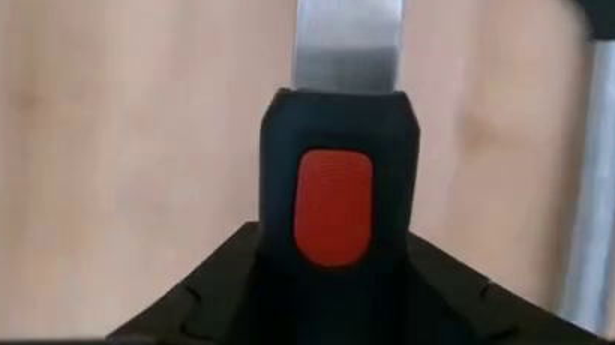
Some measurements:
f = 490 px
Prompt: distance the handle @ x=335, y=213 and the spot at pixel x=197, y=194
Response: 5.3 inches

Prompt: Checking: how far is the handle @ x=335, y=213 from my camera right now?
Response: 3.1 inches

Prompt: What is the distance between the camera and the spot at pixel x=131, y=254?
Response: 8.1 inches

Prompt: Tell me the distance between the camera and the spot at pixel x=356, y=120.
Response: 3.0 inches

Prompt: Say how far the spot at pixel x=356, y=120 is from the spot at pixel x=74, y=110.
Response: 6.6 inches

